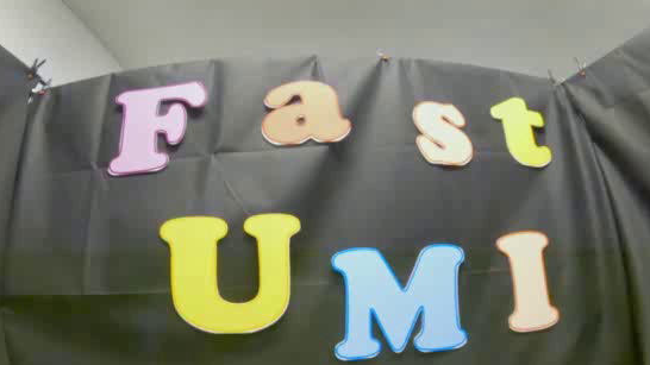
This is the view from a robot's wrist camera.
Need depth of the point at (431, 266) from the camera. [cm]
98.3 centimeters
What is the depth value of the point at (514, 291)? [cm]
98.0 centimeters
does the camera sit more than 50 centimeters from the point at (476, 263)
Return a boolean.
True
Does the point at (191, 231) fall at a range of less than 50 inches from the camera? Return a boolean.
True
